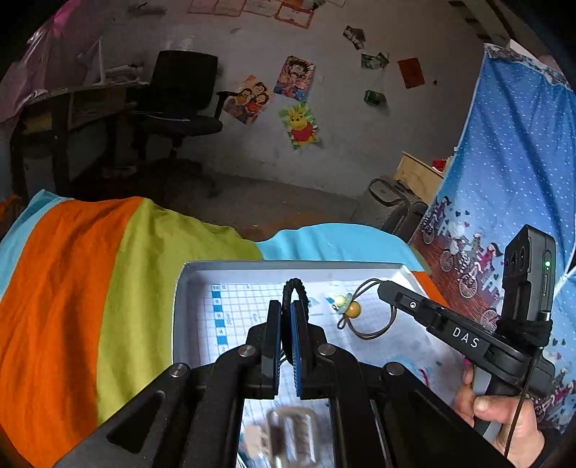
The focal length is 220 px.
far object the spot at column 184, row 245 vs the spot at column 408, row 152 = The spot at column 408, row 152.
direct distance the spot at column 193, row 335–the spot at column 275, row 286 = 120 millimeters.
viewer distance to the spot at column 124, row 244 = 258 millimeters.
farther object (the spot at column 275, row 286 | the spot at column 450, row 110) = The spot at column 450, row 110.
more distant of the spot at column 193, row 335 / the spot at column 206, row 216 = The spot at column 206, row 216.
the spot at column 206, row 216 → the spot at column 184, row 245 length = 1083 millimeters.
